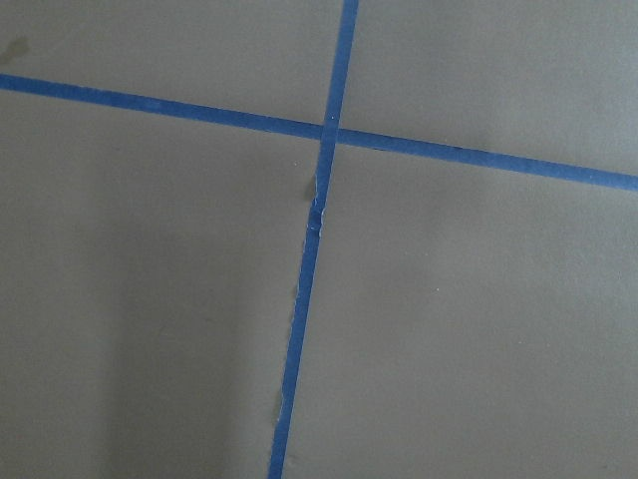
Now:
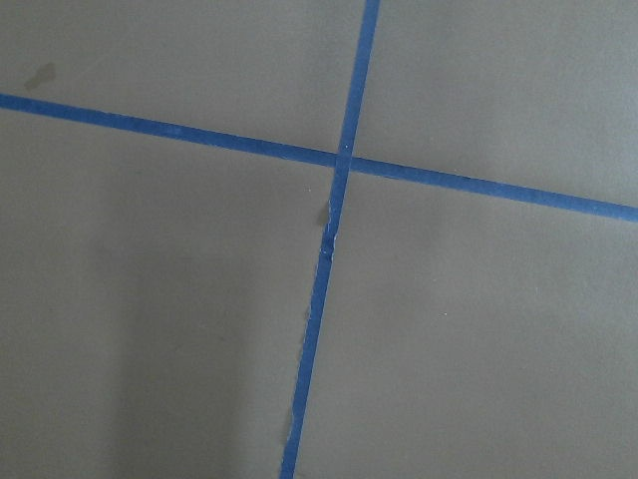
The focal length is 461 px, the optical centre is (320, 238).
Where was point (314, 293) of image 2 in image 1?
[302, 271]
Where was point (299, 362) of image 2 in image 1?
[288, 342]
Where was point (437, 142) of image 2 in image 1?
[426, 111]
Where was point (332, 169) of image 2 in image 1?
[318, 141]
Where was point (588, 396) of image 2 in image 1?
[586, 371]
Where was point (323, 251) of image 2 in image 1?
[310, 227]
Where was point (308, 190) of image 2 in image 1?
[294, 163]
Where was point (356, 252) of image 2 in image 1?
[345, 228]
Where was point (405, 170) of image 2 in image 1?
[394, 141]
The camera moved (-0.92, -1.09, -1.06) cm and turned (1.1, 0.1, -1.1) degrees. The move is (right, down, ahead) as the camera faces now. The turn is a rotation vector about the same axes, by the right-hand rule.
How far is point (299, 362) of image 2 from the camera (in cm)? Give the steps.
Match in image 1: (288, 342)
Lens distortion: small
Without the rotation = (288, 342) rotated by (-1.1, -0.1, 1.1) degrees = (285, 351)
Disparity in x = 285 - 299 = -14 px
Pixels from centre = 285 - 320 = -35 px
Depth = (focal length × move right - pixels from centre × move ahead) / disparity = (461 × (-0.92) - (-35) × (-1.06)) / (-14) = (-424.12 - 37.1) / (-14) = -461.22 / (-14) = 32.9 cm
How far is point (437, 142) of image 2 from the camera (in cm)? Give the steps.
Match in image 1: (426, 111)
Lens distortion: small
Without the rotation = (426, 111) rotated by (-1.1, -0.1, 1.1) degrees = (427, 123)
Disparity in y = 123 - 142 = -19 px
Pixels from centre = 123 - 238 = -115 px
Depth = (focal length × move down - pixels from centre × move ahead) / disparity = (461 × (-1.09) - (-115) × (-1.06)) / (-19) = (-502.49 - 121.9) / (-19) = -624.39 / (-19) = 32.9 cm
